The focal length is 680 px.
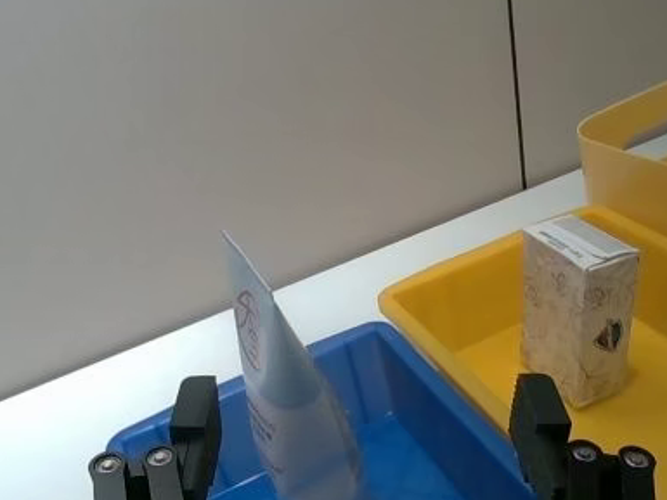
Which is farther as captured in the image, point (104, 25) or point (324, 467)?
point (104, 25)

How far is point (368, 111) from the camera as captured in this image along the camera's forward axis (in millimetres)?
568

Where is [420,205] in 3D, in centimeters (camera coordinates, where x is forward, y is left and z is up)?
(64.6, -8.1, 4.1)

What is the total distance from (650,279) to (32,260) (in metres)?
0.426

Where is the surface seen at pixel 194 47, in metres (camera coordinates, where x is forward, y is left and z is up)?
(0.480, 0.094, 0.137)

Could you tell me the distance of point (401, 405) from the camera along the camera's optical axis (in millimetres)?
415

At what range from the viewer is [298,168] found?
1.841 ft

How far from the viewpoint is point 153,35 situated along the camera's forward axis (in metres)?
0.464

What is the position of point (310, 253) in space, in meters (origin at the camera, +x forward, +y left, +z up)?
(0.608, 0.020, -0.004)

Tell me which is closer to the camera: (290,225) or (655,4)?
(290,225)

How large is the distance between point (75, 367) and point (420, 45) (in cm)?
37.9

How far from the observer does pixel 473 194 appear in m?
0.672

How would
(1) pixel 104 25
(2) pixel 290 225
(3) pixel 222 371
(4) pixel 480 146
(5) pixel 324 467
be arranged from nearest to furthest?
(5) pixel 324 467, (1) pixel 104 25, (3) pixel 222 371, (2) pixel 290 225, (4) pixel 480 146

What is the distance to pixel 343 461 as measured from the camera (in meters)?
0.298

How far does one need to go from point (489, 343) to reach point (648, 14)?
393mm

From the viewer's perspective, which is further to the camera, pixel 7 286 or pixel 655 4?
pixel 655 4

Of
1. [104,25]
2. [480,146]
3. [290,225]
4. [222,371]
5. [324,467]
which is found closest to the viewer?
[324,467]

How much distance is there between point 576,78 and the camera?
2.177 feet

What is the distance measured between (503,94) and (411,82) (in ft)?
0.351

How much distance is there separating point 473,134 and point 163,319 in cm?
32.4

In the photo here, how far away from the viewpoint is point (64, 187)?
481mm

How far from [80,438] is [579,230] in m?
0.353

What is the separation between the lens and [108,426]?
0.471m
